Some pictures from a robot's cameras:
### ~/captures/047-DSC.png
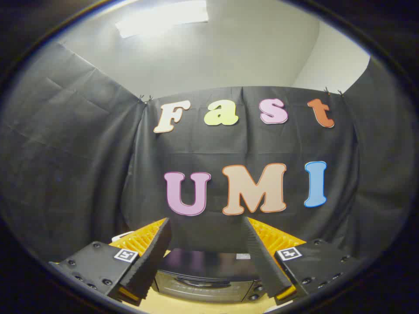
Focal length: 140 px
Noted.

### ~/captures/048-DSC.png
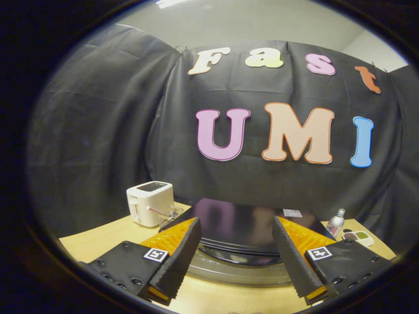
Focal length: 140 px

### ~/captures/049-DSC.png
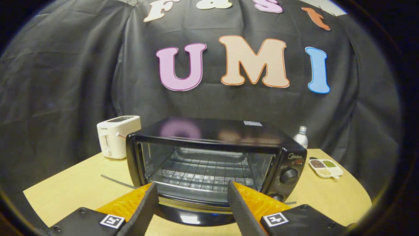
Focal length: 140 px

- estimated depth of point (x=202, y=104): 73.2 centimeters.
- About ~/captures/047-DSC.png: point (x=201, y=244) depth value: 67.6 centimeters.
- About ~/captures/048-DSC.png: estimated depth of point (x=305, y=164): 54.2 centimeters.
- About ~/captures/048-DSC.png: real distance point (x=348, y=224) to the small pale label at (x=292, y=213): 52.0 centimeters.
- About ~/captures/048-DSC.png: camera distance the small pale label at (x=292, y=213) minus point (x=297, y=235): 22.7 centimeters.
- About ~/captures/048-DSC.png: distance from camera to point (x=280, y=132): 58.3 centimeters.
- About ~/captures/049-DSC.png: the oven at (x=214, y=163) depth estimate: 42.2 centimeters.
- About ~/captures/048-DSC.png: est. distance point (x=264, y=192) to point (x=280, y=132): 33.6 centimeters.
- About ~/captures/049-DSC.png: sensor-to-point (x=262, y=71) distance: 64.9 centimeters.
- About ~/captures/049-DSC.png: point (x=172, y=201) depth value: 26.4 centimeters.
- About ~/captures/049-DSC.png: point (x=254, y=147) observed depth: 21.2 centimeters.
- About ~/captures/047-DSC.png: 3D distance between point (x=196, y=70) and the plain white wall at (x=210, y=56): 32.3 centimeters.
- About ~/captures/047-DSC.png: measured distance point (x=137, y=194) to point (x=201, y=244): 54.3 centimeters.
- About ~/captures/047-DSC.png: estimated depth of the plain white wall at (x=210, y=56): 147.8 centimeters.
